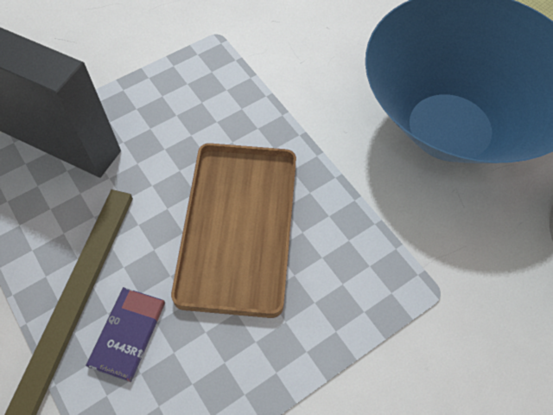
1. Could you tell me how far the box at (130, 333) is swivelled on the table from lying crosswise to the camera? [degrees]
About 72°
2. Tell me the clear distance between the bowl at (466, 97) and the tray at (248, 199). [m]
About 0.074 m
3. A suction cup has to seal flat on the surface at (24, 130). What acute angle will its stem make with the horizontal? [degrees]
About 0°
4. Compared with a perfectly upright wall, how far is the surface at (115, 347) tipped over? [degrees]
About 90°
